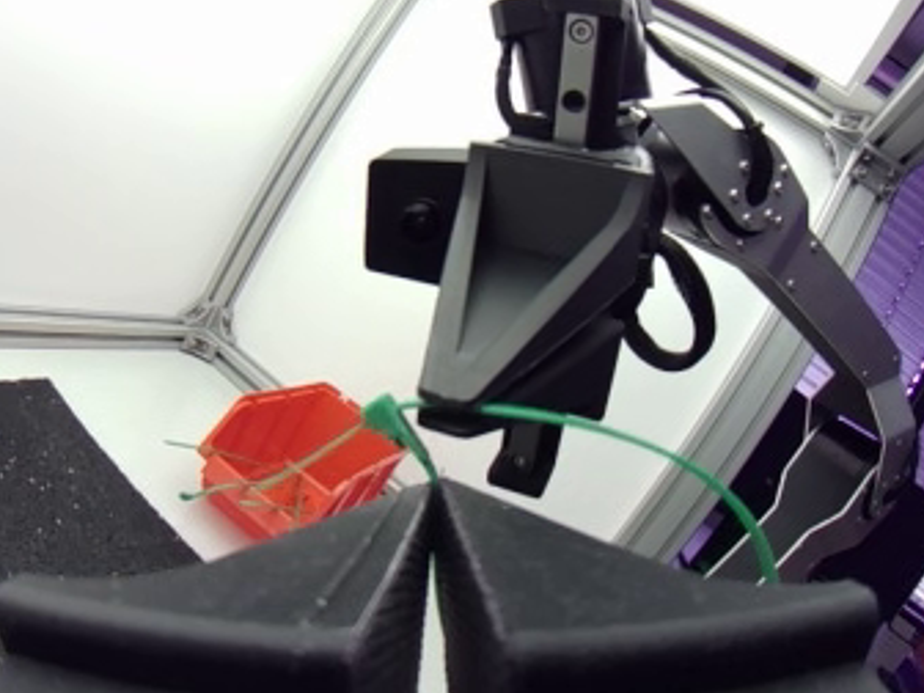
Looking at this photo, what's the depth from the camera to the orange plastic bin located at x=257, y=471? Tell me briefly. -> 723mm.
